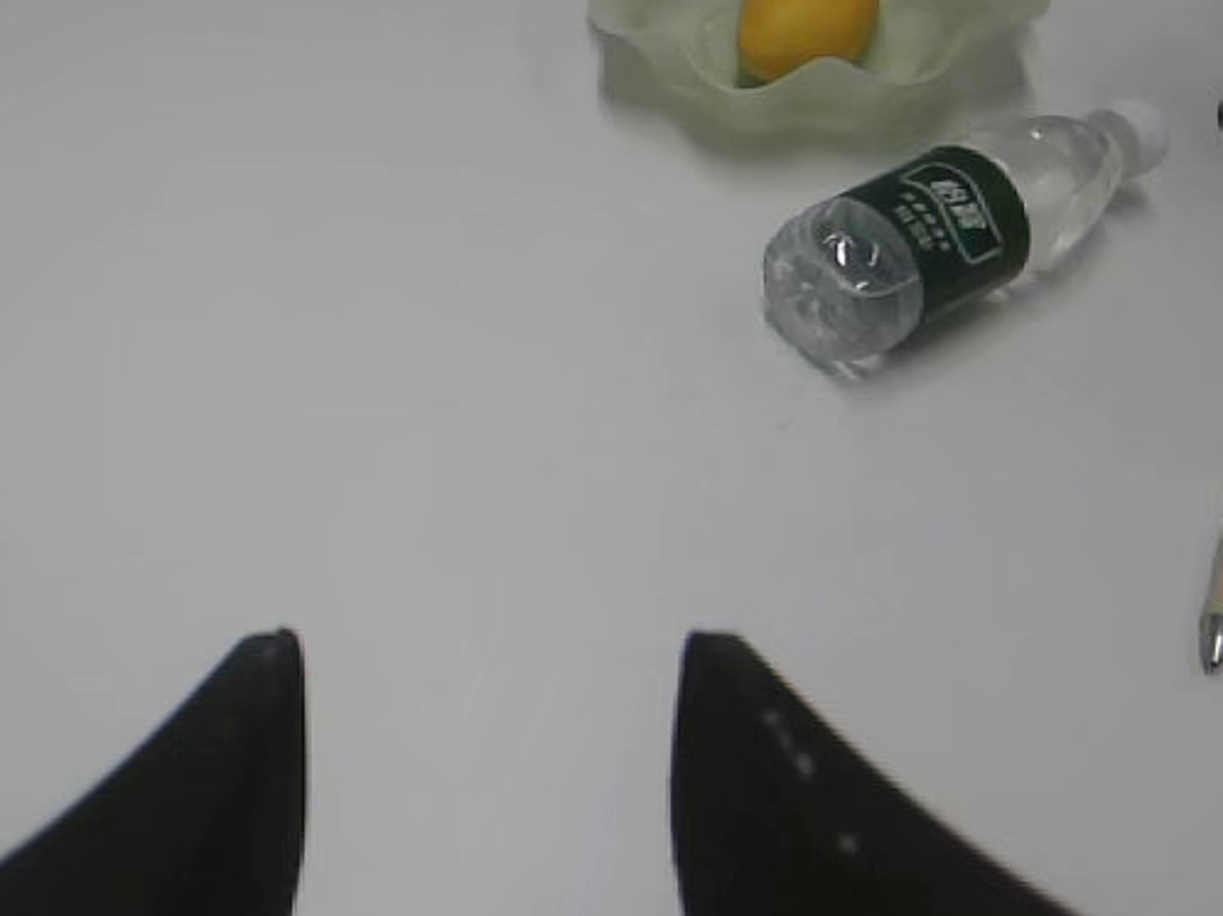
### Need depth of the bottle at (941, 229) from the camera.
Roughly 42.0 cm.

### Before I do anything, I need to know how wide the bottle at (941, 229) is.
Roughly 5.5 cm.

